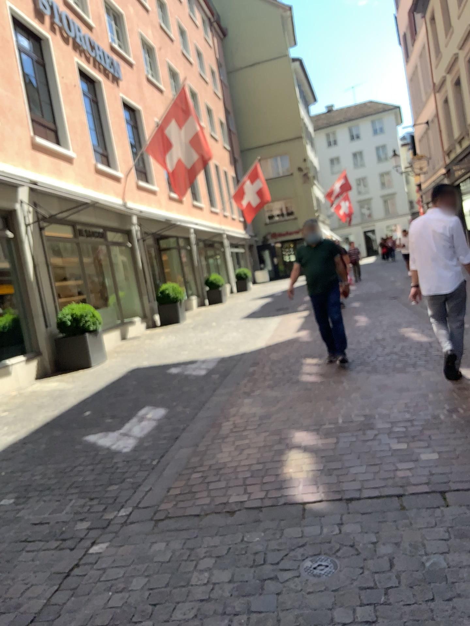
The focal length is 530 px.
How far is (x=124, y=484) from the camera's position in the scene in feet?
11.6

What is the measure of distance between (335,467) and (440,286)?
205cm

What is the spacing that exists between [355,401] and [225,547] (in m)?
2.21

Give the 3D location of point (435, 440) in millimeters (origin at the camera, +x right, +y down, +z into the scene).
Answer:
(1256, 812, 3336)

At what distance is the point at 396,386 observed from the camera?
15.1 feet

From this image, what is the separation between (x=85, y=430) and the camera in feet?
16.3

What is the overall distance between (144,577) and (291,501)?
876 mm

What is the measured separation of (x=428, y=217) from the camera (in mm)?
4539

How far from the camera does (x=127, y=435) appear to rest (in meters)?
4.63

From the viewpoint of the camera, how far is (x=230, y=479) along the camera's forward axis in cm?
331

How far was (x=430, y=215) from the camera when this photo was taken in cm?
451

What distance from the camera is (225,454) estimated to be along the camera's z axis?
3.76 m

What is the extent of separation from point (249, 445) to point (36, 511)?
148cm

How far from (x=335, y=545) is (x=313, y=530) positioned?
0.58ft

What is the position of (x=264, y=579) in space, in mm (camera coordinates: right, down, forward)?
(117, 1108, 2188)

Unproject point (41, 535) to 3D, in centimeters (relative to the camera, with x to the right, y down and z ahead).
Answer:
(-110, 127, 300)

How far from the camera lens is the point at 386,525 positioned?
2.44 m
